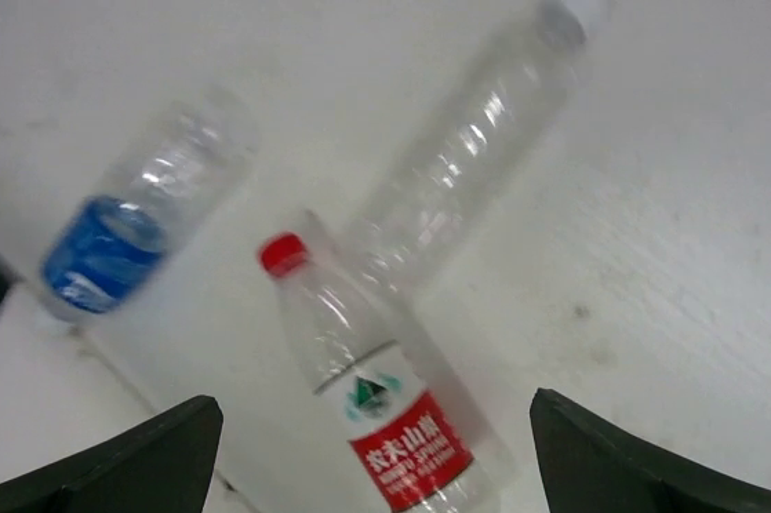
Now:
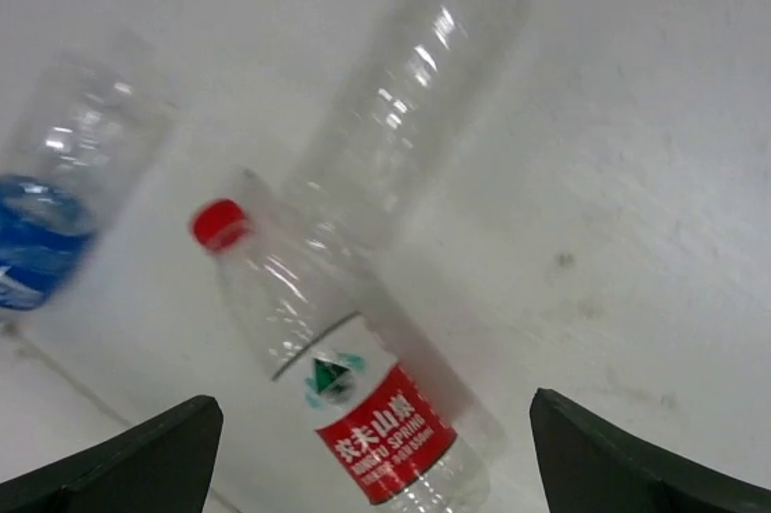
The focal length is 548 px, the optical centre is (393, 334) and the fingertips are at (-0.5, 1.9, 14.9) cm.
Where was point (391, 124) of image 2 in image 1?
[448, 183]
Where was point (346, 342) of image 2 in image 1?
[385, 365]
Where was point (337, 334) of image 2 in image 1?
[377, 358]
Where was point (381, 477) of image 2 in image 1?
[404, 488]
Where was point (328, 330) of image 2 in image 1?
[370, 353]
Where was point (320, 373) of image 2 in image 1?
[361, 389]
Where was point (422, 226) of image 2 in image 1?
[459, 272]
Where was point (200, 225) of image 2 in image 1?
[267, 253]
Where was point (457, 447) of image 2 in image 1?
[472, 470]
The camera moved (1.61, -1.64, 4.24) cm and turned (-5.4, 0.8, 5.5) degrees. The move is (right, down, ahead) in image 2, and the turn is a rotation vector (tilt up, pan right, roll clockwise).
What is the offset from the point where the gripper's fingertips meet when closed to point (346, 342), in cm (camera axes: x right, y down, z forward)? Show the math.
Match in image 1: (385, 365)
Lens distortion: small
With the camera's turn undone = (385, 365) rotated by (5.4, -0.8, -5.5) degrees = (378, 314)
Disparity in x = 378 − 346 = 32 px
Pixels from centre = 378 − 393 = -15 px
Depth = (focal length × move right − pixels from centre × move ahead) ÷ disparity = (548 × 1.61 − (-15) × 4.24) ÷ 32 = (882.28 − (-63.6)) ÷ 32 = 945.88 ÷ 32 = 29.6 cm
Right of the camera = (x − centre x) × depth ÷ focal length = (346 − 393) × 29.6 ÷ 548 = -2.5 cm
Down from the camera = (y − centre y) × depth ÷ focal length = (342 − 334) × 29.6 ÷ 548 = 0.4 cm
Offset = (right, down, depth) − fingertips = (-2.5, 0.4, 29.6) − (-0.5, 1.9, 14.9) = (-2.0, -1.5, 14.7) cm
Between the fingers? no
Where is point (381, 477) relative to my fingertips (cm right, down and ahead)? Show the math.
Match in image 1: (404, 488)
Lens distortion: small
With the camera's turn undone = (404, 488) rotated by (5.4, -0.8, -5.5) degrees = (408, 432)
Disparity in y = 432 − 477 = -45 px
Pixels from centre = 432 − 334 = 98 px
Depth = (focal length × move down − pixels from centre × move ahead) ÷ disparity = (548 × (-1.64) − 98 × 4.24) ÷ (-45) = (-898.72 − 415.52) ÷ (-45) = -1314.24 ÷ (-45) = 29.2 cm
Right of the camera = (x − centre x) × depth ÷ focal length = (381 − 393) × 29.2 ÷ 548 = -0.6 cm
Down from the camera = (y − centre y) × depth ÷ focal length = (477 − 334) × 29.2 ÷ 548 = 7.6 cm
Offset = (right, down, depth) − fingertips = (-0.6, 7.6, 29.2) − (-0.5, 1.9, 14.9) = (-0.1, 5.7, 14.3) cm
Between the fingers? no
